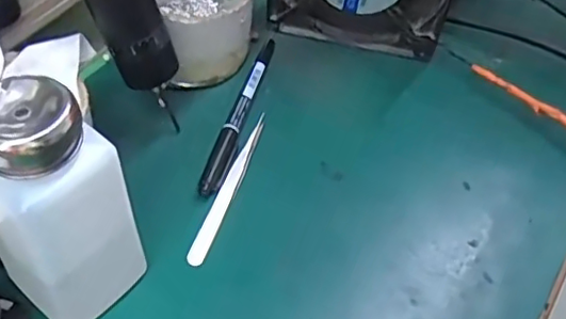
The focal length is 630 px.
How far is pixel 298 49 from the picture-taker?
44.9 centimetres

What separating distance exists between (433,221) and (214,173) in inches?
5.01

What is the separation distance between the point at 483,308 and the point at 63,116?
0.228 meters

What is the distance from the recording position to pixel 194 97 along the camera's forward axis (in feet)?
1.351

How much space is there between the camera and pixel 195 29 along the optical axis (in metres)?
0.382

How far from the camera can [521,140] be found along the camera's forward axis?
41.4 centimetres

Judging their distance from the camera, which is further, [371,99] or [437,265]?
[371,99]

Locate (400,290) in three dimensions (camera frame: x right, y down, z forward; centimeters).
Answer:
(6.1, 6.8, 33.4)

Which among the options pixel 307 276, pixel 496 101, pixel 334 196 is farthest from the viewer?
pixel 496 101

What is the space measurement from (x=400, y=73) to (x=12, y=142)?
0.289 meters

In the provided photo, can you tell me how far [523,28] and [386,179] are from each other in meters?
0.159

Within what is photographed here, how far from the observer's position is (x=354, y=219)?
362mm

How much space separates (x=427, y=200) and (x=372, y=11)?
0.443 ft

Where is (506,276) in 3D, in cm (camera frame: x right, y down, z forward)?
(11.9, 6.2, 34.5)

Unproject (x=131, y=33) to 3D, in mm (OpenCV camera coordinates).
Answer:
(-81, -67, 332)

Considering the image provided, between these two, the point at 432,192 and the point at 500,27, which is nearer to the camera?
the point at 432,192

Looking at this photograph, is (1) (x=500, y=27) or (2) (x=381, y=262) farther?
(1) (x=500, y=27)

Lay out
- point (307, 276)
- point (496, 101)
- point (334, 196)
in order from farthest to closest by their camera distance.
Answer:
point (496, 101), point (334, 196), point (307, 276)

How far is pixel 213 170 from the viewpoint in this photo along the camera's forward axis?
14.44 inches

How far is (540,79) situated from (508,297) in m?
0.175

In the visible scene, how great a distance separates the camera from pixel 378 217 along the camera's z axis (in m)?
0.365

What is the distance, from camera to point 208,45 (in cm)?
39.5

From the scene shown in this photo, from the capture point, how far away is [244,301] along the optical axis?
1.056ft
